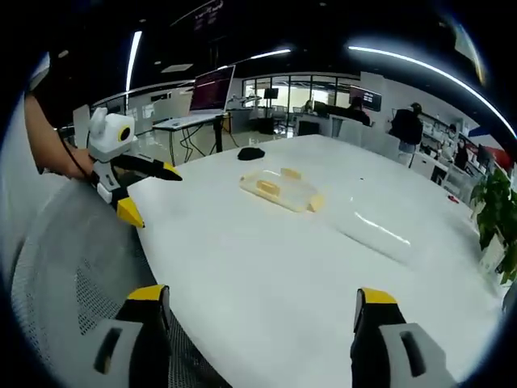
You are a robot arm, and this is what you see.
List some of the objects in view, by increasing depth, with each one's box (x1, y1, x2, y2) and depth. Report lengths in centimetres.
- clear plastic container: [239, 168, 323, 213], 40.1 cm
- laptop: [153, 65, 235, 129], 66.8 cm
- gray mesh chair: [361, 128, 400, 162], 86.5 cm
- gray mesh chair: [337, 118, 368, 147], 97.2 cm
- wall-mounted tv screen: [349, 86, 382, 112], 204.5 cm

